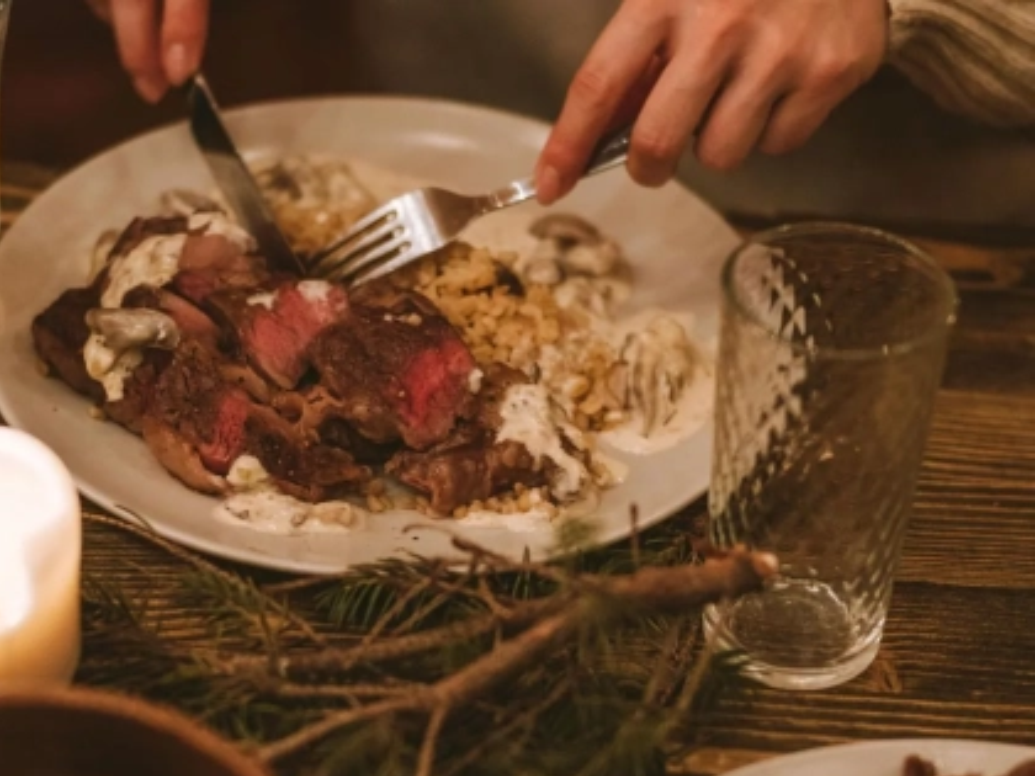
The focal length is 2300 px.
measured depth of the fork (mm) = 765
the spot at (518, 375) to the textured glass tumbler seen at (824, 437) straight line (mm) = 127
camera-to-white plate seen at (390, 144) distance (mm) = 852
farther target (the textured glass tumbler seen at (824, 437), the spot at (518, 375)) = spot at (518, 375)
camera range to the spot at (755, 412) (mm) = 624
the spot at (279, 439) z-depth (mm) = 697
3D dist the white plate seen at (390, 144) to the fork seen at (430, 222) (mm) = 96
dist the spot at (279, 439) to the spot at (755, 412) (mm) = 151
